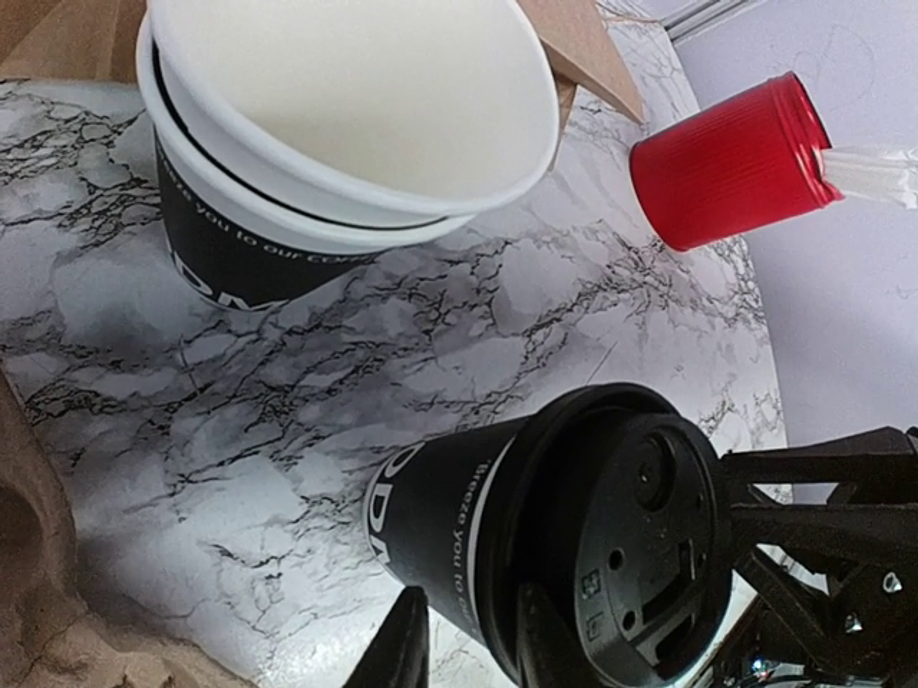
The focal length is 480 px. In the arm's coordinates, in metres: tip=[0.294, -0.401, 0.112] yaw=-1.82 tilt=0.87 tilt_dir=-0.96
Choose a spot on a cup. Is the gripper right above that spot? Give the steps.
Cup: pixel (737, 168)
Going straight down, the gripper lands at: (469, 603)
Offset right in the image ≈ 0.255 m
Offset up in the image ≈ 0.218 m
Image right, in the arm's axes = (cos(yaw), sin(yaw)) = (cos(-1.82), sin(-1.82)) = (-0.247, -0.969)
Image up, in the arm's axes = (-sin(yaw), cos(yaw)) = (0.969, -0.247)
Move = offset right × image right + offset up × image up = 0.255 × (-0.247, -0.969) + 0.218 × (0.969, -0.247) = (0.148, -0.301) m
New position = tip + move = (0.294, -0.401) + (0.148, -0.301) = (0.442, -0.702) m
Distance to move = √(0.148² + (-0.301)²) = 0.335 m
Lined up (within 0.02 m)? 0.335 ≥ 0.02, so no
